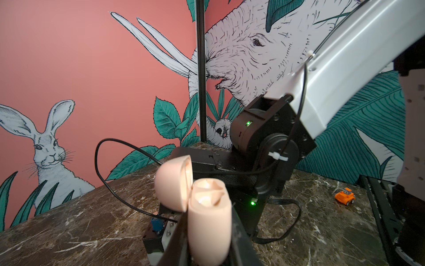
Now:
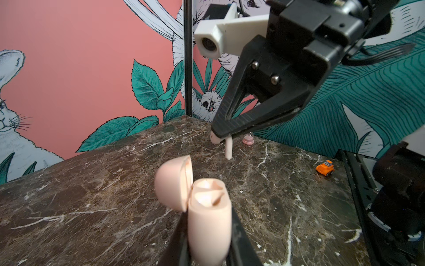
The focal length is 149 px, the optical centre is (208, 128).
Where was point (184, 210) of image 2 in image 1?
on the gripper
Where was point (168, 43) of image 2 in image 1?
[184, 80]
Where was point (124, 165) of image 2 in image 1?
[146, 193]
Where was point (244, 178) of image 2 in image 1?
hidden
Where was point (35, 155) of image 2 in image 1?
[73, 184]
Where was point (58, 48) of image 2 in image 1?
[98, 94]
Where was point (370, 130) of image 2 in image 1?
[391, 154]
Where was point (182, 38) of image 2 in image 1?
[196, 74]
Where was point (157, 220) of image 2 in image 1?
hidden
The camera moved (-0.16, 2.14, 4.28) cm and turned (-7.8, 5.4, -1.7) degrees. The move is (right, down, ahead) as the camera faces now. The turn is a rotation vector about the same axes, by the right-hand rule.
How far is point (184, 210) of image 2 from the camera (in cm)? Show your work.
Same point in image 1: it moves with the camera, so can't triangulate
Estimated depth ≈ 7.0 cm
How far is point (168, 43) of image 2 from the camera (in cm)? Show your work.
Same point in image 1: (184, 80)
Lens distortion: small, but non-square pixels can throw off triangulation
Estimated depth ≈ 71.0 cm
